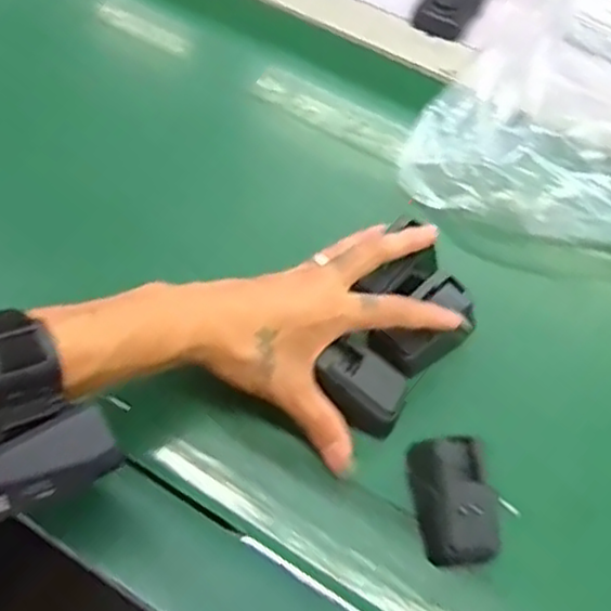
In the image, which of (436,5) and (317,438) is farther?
(436,5)

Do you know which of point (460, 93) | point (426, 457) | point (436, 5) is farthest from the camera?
point (436, 5)

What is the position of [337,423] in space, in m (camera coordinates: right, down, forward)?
(0.019, 0.066, 0.440)

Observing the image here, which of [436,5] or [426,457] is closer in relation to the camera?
[426,457]

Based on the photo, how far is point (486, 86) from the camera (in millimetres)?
560

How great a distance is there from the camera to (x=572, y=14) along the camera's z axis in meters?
0.621

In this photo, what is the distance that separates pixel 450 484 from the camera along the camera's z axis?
417 millimetres

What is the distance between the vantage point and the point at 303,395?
17.12 inches

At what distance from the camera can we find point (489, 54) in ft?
1.873

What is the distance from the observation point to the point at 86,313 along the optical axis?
392mm

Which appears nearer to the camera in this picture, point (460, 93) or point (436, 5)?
point (460, 93)

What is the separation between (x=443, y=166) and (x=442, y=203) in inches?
1.09

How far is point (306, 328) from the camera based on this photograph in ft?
1.407

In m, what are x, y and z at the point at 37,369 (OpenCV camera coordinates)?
(-0.129, 0.029, 0.358)

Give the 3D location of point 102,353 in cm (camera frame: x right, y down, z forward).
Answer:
(-10.5, 2.3, 38.5)

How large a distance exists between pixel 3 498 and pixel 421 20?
0.510m

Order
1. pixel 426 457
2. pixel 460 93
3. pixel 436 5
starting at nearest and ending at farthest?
1. pixel 426 457
2. pixel 460 93
3. pixel 436 5

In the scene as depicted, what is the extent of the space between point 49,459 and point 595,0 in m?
0.563

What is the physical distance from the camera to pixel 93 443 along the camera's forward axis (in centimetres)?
35.5

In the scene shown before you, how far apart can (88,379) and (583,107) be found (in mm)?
417

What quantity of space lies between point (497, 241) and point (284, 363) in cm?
22.8

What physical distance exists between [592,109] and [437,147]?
12.8 centimetres

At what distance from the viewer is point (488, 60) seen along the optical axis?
570mm
